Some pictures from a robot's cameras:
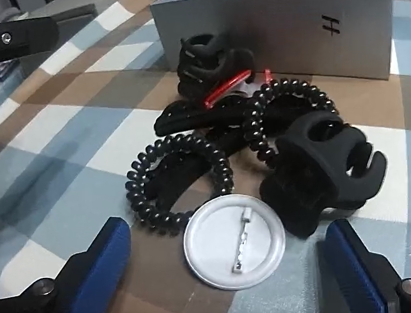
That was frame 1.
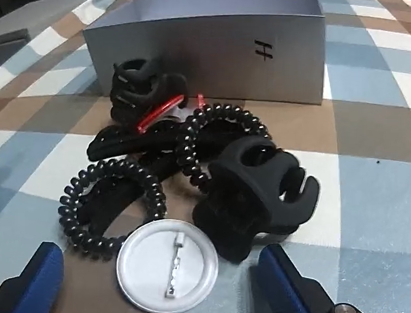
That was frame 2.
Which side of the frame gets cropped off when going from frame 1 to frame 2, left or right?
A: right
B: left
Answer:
B
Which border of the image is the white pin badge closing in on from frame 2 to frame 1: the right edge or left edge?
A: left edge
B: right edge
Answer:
B
